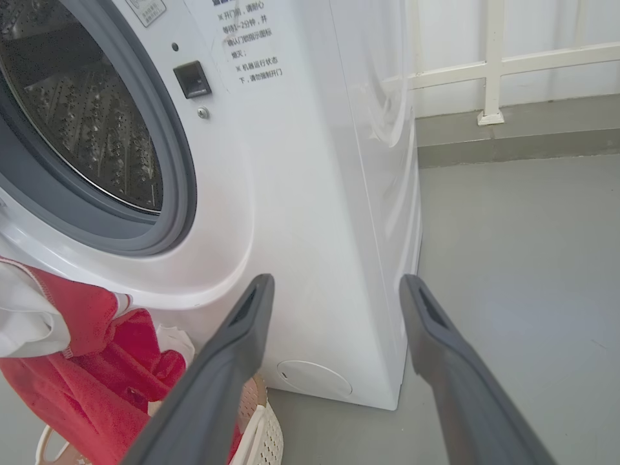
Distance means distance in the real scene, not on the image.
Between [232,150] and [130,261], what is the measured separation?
256 mm

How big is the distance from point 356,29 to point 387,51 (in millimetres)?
109

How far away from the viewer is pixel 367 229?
0.874 ft

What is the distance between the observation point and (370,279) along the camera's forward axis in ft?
0.907

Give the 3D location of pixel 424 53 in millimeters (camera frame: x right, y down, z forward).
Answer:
(302, -470, 803)

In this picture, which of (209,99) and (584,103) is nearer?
(209,99)

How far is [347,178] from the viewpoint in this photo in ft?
0.721

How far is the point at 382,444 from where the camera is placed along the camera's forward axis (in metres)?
0.395

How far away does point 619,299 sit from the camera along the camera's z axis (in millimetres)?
442

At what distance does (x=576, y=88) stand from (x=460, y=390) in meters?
1.117

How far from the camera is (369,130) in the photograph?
0.871 ft

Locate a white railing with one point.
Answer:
(495, 64)

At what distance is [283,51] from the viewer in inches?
6.67

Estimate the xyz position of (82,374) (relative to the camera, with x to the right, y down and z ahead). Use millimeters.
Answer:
(-175, 109, 246)

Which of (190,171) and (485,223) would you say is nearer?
(190,171)

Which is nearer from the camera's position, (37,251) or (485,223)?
(37,251)

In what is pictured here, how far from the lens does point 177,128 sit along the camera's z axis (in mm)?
251

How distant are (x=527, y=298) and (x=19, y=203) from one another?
734 mm
